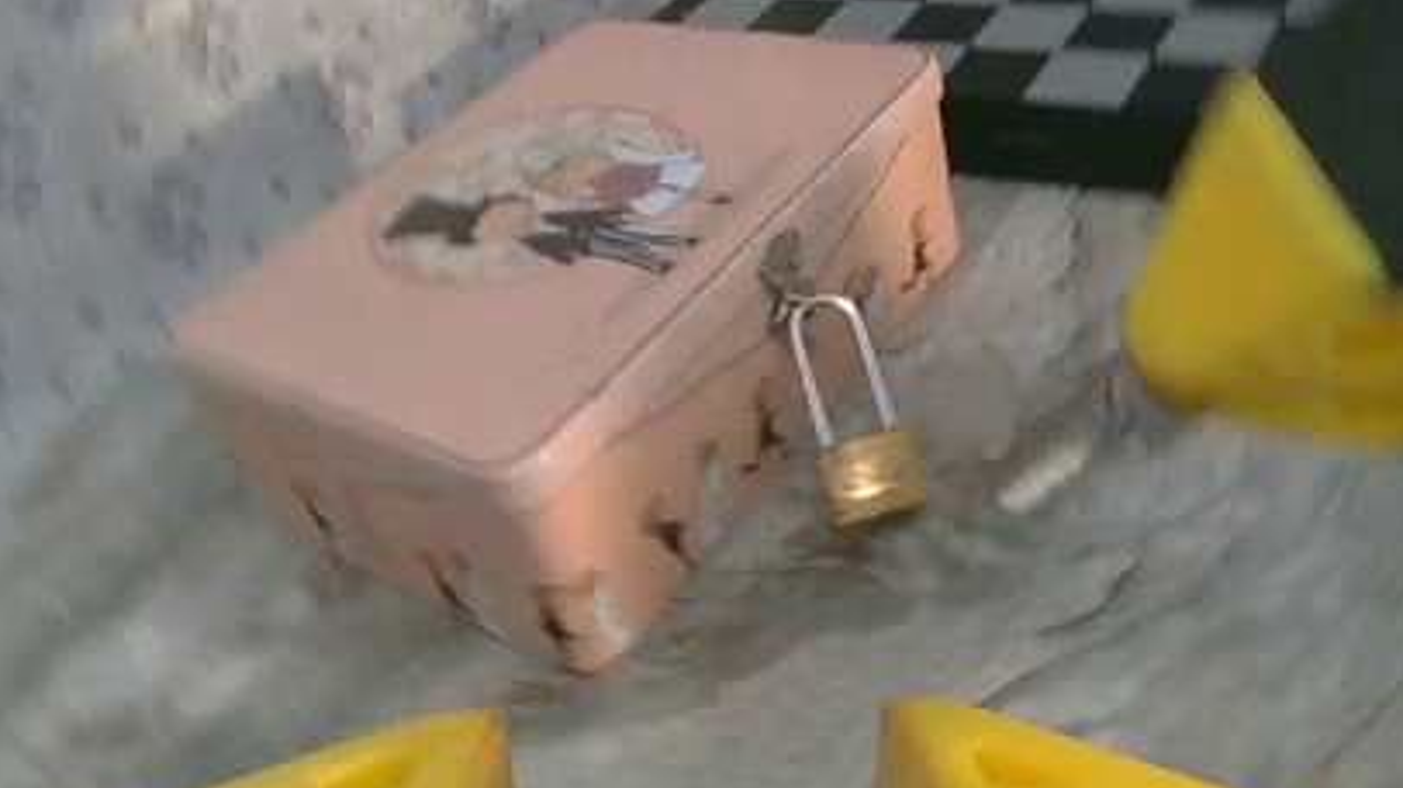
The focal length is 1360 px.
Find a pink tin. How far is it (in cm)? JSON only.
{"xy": [506, 378], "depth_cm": 39.1}
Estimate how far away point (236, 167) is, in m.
0.681
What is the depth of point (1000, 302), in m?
0.504
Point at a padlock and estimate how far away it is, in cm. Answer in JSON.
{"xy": [876, 475], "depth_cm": 42.0}
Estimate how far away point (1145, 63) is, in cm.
54.0
